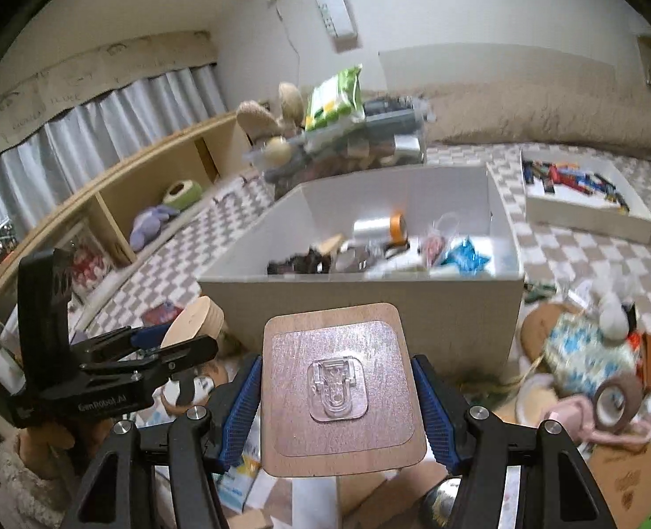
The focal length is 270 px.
> Which lies at a shorter distance from the camera: the spot at (406, 91) or the spot at (396, 131)?
The spot at (396, 131).
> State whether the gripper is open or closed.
Closed on an object
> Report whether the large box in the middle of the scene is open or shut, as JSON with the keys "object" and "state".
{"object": "large box", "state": "open"}
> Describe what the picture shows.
A black gripper with blue pads holds a square wooden piece with a clear plastic hook over a cluttered surface with a large box of odds and ends, craft items and a shelf behind.
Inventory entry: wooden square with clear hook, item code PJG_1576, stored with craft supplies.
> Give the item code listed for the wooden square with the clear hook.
The item code is PJG_1576.
> So which is further, the spot at (460, 73) or the spot at (526, 164)?
The spot at (460, 73).
> How far off is the square board at (342, 389) from whoever took this picture? No need to be exact.
9 cm.
